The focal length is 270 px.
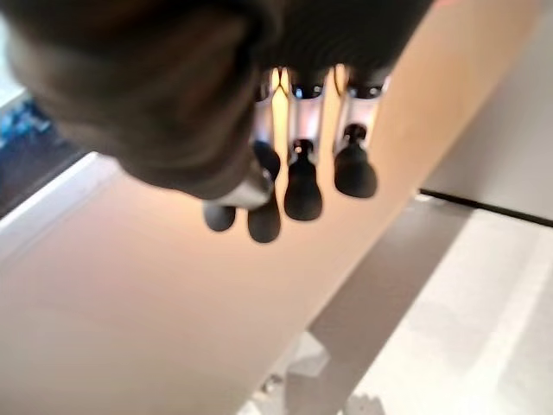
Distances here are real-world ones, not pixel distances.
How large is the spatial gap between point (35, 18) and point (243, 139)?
4.1 centimetres

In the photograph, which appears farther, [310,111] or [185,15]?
[310,111]

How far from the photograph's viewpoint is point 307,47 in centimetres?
6.8

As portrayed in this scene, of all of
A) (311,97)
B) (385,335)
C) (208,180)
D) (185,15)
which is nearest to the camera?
(185,15)

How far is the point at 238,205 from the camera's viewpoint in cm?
9.7

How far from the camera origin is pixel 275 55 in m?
0.067

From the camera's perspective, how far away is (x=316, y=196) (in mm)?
117

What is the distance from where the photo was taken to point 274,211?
0.113m

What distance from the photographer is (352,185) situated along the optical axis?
114 millimetres

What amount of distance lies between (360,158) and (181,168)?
0.084 meters

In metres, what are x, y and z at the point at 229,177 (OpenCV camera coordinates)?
(-0.009, -0.011, 0.072)

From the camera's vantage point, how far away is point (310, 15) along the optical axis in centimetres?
6.1

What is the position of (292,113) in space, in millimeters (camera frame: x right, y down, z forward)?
(11, -42, 108)

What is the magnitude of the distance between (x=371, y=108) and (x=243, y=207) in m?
0.065

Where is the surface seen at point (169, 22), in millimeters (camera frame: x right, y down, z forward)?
(-12, -26, 36)

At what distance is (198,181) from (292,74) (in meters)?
0.054

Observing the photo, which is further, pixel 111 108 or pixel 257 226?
pixel 257 226

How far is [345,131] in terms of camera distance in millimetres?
118

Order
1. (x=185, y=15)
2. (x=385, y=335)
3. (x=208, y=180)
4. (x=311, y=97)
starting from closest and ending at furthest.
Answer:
(x=185, y=15) → (x=208, y=180) → (x=311, y=97) → (x=385, y=335)

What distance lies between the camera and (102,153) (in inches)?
2.28

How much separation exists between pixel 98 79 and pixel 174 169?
0.92 inches
